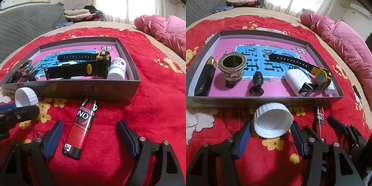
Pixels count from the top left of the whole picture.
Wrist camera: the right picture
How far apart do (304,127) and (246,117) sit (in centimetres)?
9.7

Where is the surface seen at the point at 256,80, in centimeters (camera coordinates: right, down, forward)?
(-3.0, -1.7, 11.6)

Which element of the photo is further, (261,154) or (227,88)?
(227,88)

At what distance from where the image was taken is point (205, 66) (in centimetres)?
10.3

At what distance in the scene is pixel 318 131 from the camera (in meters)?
0.135

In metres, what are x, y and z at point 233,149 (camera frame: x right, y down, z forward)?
(-0.041, 0.051, 0.060)

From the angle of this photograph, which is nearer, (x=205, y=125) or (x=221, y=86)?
(x=205, y=125)

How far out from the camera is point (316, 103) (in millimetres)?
146

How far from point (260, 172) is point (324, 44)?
0.785 meters

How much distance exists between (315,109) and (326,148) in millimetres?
100

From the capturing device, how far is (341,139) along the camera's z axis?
0.143 metres

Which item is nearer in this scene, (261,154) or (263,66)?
(261,154)

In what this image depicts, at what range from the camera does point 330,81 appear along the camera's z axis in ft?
0.501

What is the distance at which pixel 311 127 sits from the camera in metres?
0.141

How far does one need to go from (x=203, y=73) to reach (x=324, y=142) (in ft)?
0.772

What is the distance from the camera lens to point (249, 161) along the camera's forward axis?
8.2cm

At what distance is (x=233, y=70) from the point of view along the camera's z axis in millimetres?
101
